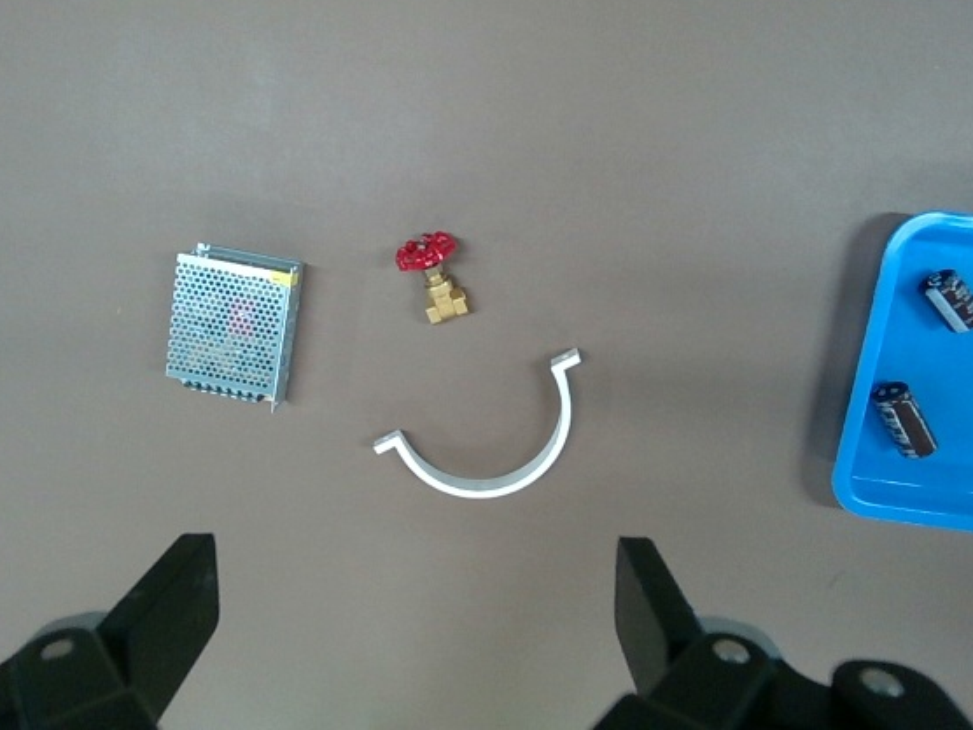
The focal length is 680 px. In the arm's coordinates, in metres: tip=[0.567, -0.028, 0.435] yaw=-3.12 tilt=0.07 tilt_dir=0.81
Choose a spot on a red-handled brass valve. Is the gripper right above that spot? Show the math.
Red-handled brass valve: at (424, 256)
Going straight down, the gripper lands at: (472, 318)
Offset right in the image ≈ -0.036 m
Offset up in the image ≈ 0.058 m
Image right, in the arm's axes = (cos(yaw), sin(yaw)) = (cos(-3.12), sin(-3.12)) = (-1.000, -0.022)
Image up, in the arm's axes = (-sin(yaw), cos(yaw)) = (0.022, -1.000)
Move = offset right × image right + offset up × image up = -0.036 × (-1.000, -0.022) + 0.058 × (0.022, -1.000) = (0.037, -0.057) m
New position = tip + move = (0.567, -0.028) + (0.037, -0.057) = (0.604, -0.085) m
Distance to move = √(0.037² + (-0.057)²) = 0.068 m
Lined up (within 0.02 m)? 0.068 ≥ 0.02, so no
